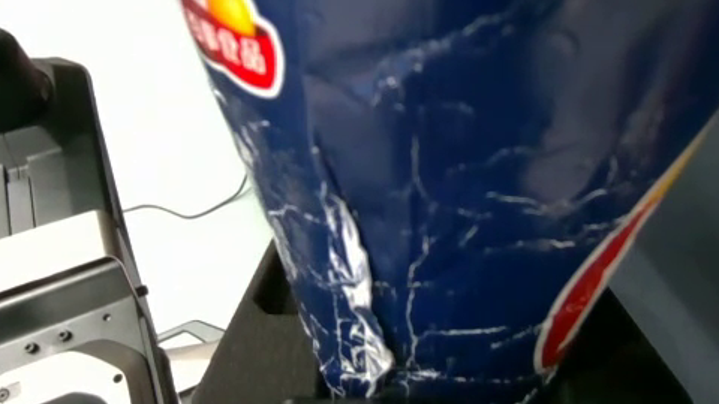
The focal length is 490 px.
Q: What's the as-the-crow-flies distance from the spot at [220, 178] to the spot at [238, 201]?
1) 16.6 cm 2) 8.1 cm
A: 2)
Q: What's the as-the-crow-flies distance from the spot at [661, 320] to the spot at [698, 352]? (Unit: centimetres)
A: 2.0 cm
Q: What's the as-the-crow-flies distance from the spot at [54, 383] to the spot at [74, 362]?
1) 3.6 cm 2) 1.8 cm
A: 2)
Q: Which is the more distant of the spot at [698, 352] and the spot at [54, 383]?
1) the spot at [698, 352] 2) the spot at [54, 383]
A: 2)
